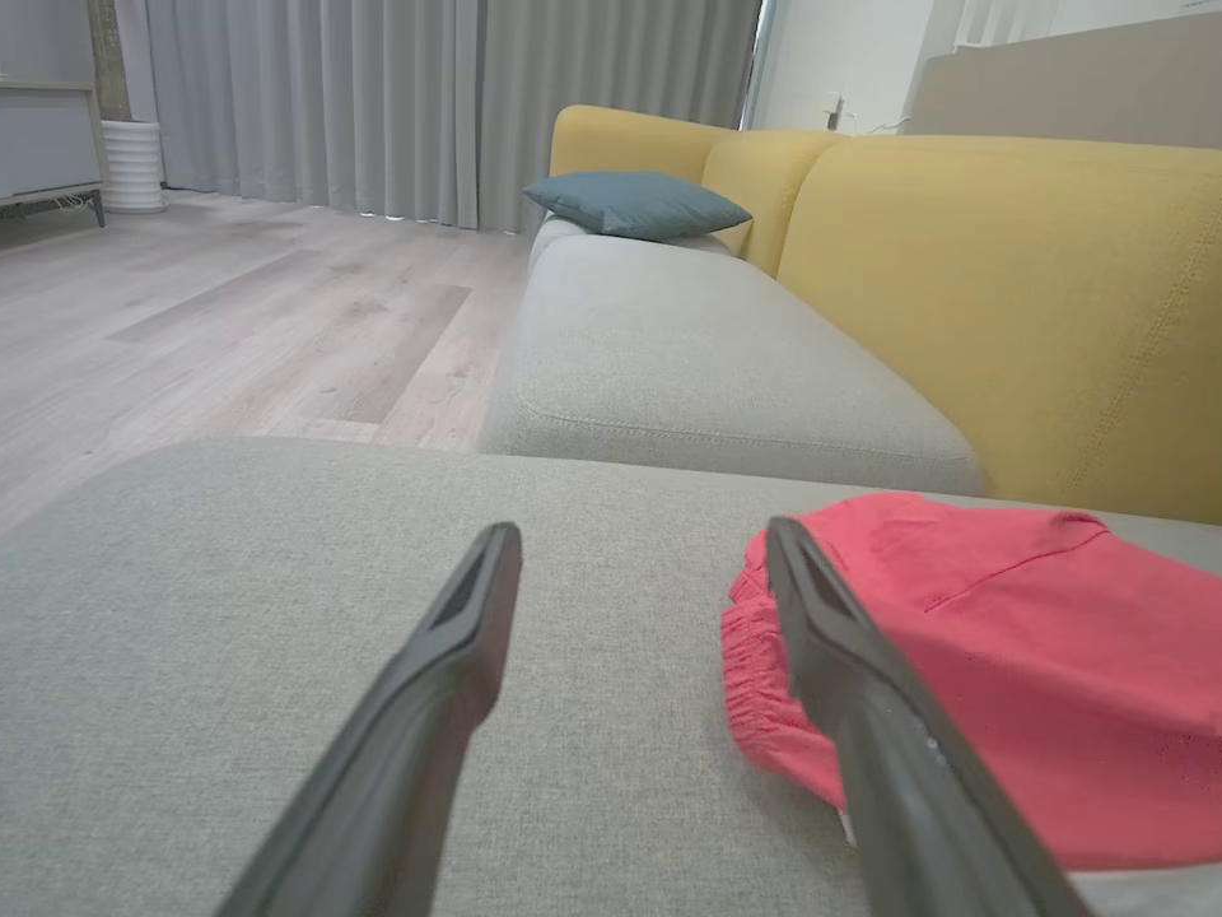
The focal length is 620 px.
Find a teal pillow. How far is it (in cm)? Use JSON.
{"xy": [635, 205], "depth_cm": 160.4}
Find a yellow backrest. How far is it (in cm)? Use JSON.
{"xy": [1123, 297], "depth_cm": 59.2}
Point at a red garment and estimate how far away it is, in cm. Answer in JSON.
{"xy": [1202, 727], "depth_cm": 21.1}
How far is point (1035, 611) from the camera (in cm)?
25.6
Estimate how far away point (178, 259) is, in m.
2.124
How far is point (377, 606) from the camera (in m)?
0.288
